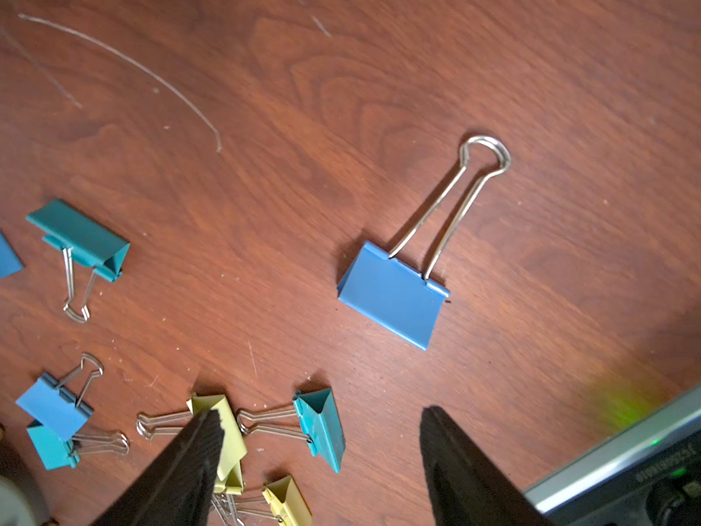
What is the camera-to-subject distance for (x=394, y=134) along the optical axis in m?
0.140

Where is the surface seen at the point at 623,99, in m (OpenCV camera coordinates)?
(0.110, -0.062, 0.130)

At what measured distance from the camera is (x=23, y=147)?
15.4 cm

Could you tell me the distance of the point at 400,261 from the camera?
0.157 m

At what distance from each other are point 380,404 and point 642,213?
166mm

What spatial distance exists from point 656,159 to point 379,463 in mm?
227

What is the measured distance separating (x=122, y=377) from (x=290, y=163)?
211mm

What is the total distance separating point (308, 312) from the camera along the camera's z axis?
0.179m

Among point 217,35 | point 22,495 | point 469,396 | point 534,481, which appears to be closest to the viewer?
point 217,35

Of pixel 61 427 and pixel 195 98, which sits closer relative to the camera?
pixel 195 98

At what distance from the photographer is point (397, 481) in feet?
0.747

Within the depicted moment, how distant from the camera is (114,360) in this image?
21.1 cm

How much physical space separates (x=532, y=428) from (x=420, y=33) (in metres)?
0.215

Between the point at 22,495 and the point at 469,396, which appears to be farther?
the point at 22,495

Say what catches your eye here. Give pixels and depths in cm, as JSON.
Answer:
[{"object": "blue clip", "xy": [394, 296], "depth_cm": 15.2}]

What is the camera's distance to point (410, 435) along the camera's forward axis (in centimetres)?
20.9

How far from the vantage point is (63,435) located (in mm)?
225

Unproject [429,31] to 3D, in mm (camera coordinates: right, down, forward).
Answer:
(32, -90, 126)
